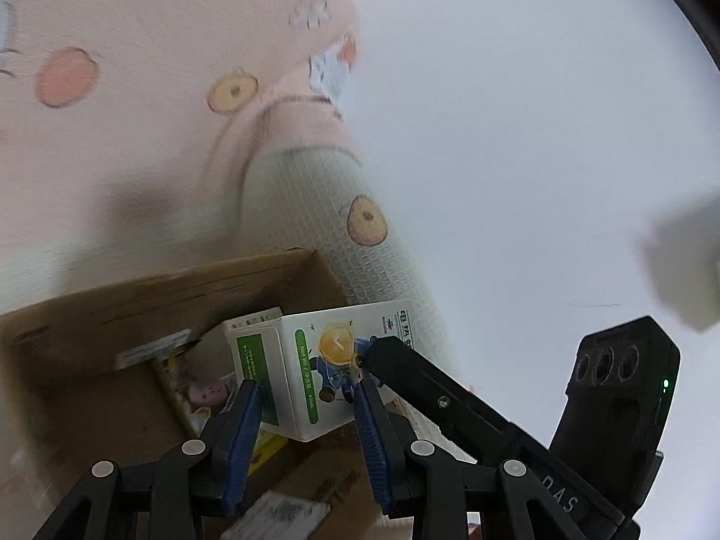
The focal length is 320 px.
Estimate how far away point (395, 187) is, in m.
0.39
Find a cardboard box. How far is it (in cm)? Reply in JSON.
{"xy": [78, 409], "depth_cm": 24.0}
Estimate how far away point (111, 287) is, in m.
0.15
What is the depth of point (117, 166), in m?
0.29
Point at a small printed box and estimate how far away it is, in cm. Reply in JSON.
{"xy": [303, 405], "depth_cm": 11.7}
